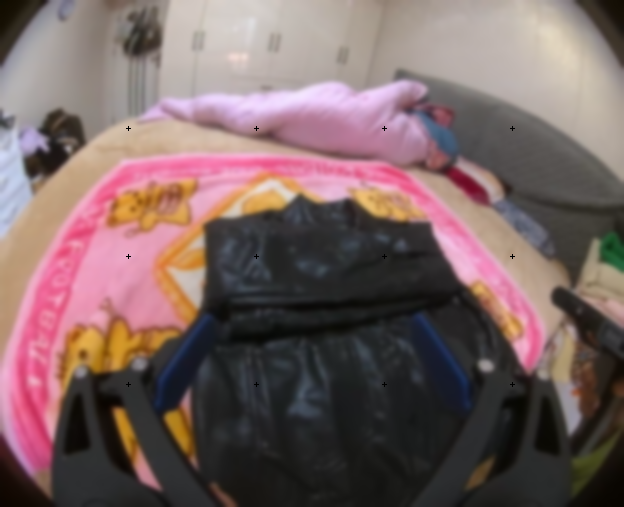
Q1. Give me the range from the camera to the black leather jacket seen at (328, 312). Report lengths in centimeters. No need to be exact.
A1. 30 cm

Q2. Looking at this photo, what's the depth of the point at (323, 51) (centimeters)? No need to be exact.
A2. 199 cm

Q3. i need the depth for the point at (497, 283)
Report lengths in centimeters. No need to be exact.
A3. 44 cm

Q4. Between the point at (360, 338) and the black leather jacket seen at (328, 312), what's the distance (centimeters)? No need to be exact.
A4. 5 cm

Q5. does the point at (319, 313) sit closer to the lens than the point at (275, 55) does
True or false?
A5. True

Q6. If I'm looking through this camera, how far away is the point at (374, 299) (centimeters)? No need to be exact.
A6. 32 cm

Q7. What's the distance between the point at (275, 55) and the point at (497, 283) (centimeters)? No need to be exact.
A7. 270 cm

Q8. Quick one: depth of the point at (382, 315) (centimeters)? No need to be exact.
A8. 32 cm

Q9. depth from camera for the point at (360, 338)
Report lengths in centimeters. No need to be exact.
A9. 29 cm

